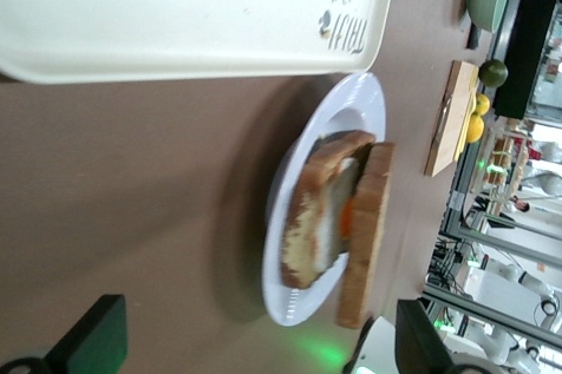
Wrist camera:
| the slice at [372, 194] maximum length | 14.6 centimeters |
| estimated depth of the plate at [353, 105] | 37.7 centimeters |
| the slice at [372, 194] depth (from camera) | 30.9 centimeters |
